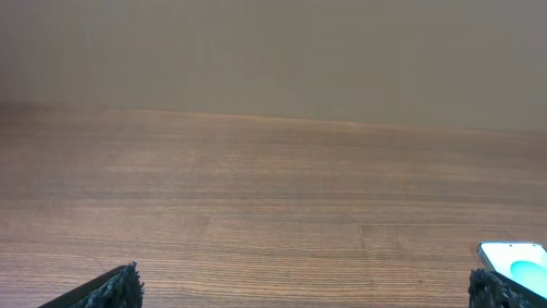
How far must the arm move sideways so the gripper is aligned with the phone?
8 inches to the right.
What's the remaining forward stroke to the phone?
8 inches.
